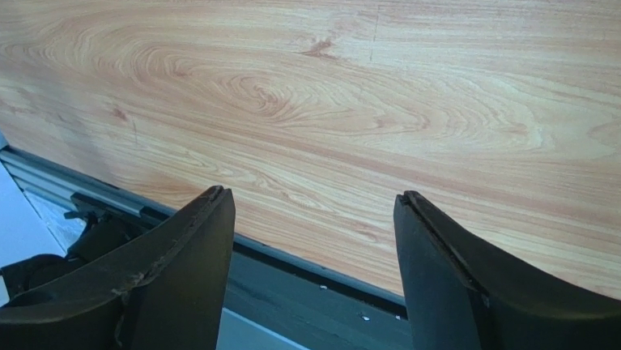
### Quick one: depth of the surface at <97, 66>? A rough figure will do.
0.45 m or so.

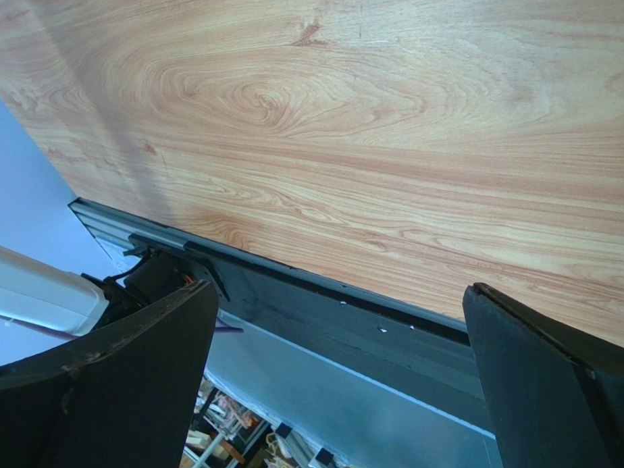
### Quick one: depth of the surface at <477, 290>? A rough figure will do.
0.13 m or so.

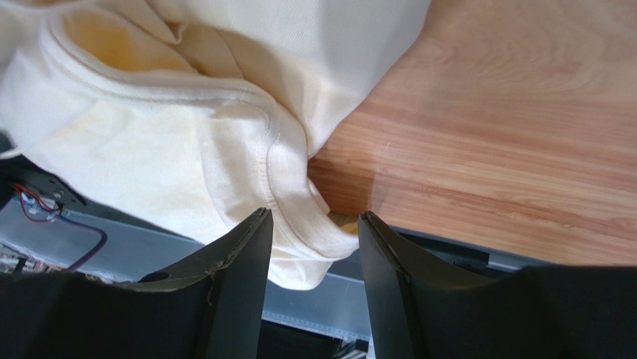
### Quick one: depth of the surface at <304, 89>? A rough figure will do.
0.17 m or so.

